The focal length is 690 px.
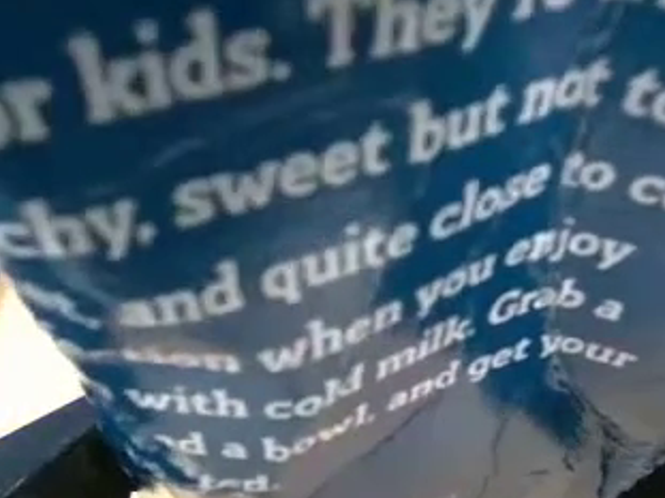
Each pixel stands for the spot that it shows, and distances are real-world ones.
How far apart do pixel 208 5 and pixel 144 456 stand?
5.3 cm

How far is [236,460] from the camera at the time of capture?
72mm

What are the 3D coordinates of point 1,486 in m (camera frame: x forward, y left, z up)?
(0.067, 0.034, -0.024)

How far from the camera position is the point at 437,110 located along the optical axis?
0.048 metres

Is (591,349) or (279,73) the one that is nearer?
(279,73)

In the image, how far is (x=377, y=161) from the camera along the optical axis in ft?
0.162

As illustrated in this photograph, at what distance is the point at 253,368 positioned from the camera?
0.061m

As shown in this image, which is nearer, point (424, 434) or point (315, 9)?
point (315, 9)

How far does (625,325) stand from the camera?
0.215ft

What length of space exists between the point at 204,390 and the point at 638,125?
0.042 m

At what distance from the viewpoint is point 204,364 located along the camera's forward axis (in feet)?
0.197

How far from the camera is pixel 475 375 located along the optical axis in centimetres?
7.1

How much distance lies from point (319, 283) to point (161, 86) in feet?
0.068

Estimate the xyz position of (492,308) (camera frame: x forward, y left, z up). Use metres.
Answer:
(0.065, -0.015, -0.006)

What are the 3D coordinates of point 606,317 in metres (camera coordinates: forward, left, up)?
(0.066, -0.026, -0.006)

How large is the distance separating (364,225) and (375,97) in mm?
11

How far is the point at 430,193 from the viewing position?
5.3 cm

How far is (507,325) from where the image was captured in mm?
67

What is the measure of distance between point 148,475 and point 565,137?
59 mm

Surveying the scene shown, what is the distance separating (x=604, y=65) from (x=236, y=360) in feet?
0.121

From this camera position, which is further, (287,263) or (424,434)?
(424,434)
